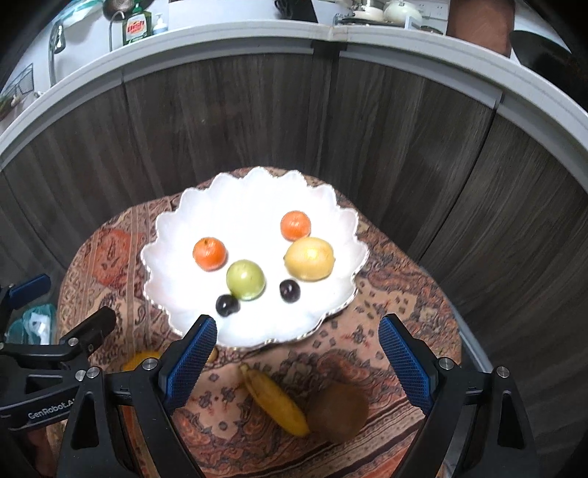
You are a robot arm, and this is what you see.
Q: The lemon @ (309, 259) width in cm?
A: 6.2 cm
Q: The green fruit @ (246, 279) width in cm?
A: 4.5 cm
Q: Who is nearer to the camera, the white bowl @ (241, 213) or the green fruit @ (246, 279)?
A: the green fruit
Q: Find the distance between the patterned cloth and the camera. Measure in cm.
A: 17.5 cm
